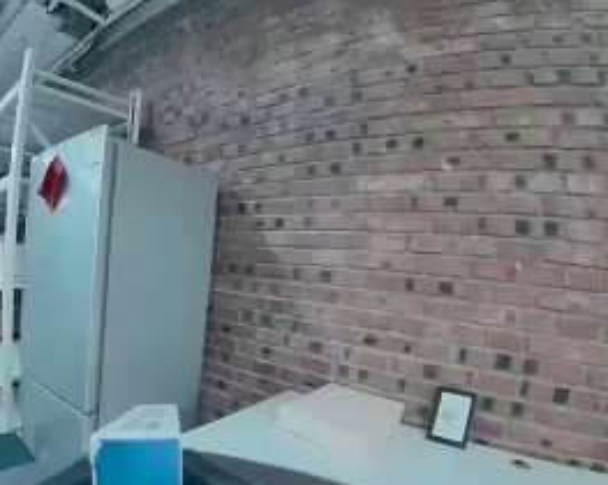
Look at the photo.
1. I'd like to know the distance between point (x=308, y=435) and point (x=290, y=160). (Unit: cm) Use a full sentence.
As the crow flies, point (x=308, y=435) to point (x=290, y=160) is 88.3 cm.
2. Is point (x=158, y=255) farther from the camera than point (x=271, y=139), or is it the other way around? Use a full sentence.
In terms of distance to the camera, between point (x=158, y=255) and point (x=271, y=139) the larger belongs to point (x=271, y=139).
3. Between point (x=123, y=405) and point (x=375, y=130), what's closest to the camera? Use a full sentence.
The nearer to the camera, of point (x=123, y=405) and point (x=375, y=130), is point (x=123, y=405).
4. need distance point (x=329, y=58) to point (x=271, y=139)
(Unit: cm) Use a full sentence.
The straight-line distance between point (x=329, y=58) and point (x=271, y=139) is 35.0 cm.
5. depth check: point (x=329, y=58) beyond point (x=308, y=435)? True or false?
true
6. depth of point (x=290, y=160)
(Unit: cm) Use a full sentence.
The distance between the lens and point (x=290, y=160) is 127.4 cm.
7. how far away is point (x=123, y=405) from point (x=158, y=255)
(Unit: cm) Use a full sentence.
Going straight from point (x=158, y=255) to point (x=123, y=405) covers 49.9 cm.
